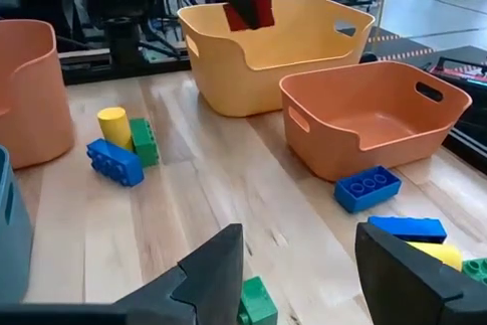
Query: If the two objects were slid sideways until they lined up along the camera's line of sight, which would be blocked from view, the blue block at pixel column 368, row 188 or the green block at pixel column 257, row 306?
Result: The blue block.
Query: If a laser dot intended for the green block at pixel column 257, row 306 fell on the blue block at pixel column 368, row 188, would the dot be off to the left or right of where it should be?
Result: Right.
Query: If a card slides sideways across the lens and the blue block at pixel column 368, row 188 is still visible after the green block at pixel column 257, row 306 is hidden, which side did the card come from, right or left?
Result: Left.
Query: Scanned at equal distance, which of the blue block at pixel column 368, row 188 or the orange bin at pixel column 373, row 116 would fill fewer pixels of a time-of-flight sensor's image?
Result: The blue block.
